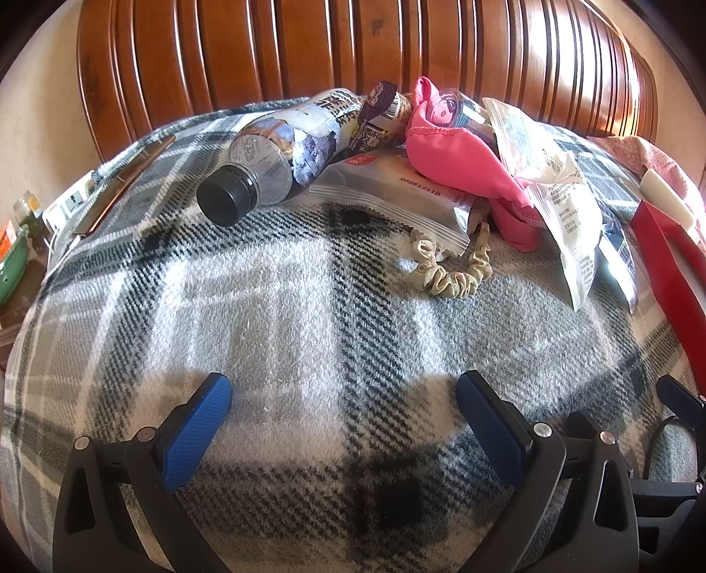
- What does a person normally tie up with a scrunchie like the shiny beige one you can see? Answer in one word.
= Hair
- Which of the spot at x=128, y=181 and the pink cloth at x=459, y=168 is at the front, depth-wise?
= pink cloth
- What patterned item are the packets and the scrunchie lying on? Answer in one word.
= Blanket
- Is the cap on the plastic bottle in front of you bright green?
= No, the cap on the bottle is black.
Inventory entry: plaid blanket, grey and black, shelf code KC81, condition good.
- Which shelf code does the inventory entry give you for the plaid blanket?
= The shelf code for the plaid blanket is KC81.
